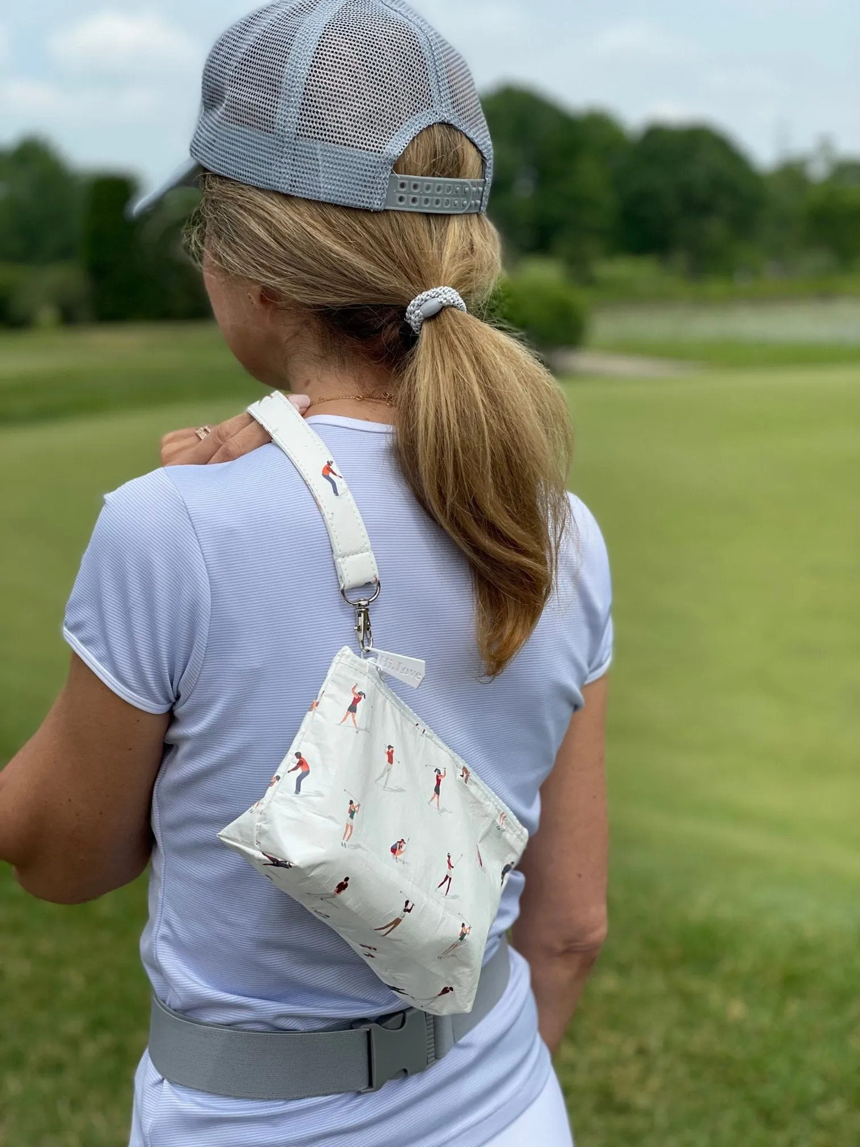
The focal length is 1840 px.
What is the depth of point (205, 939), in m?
1.257
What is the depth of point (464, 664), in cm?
126.0
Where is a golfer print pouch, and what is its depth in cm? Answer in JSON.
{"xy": [380, 797], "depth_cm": 117.8}
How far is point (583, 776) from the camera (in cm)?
147.1
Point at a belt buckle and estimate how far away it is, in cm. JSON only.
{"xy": [397, 1047], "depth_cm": 127.8}
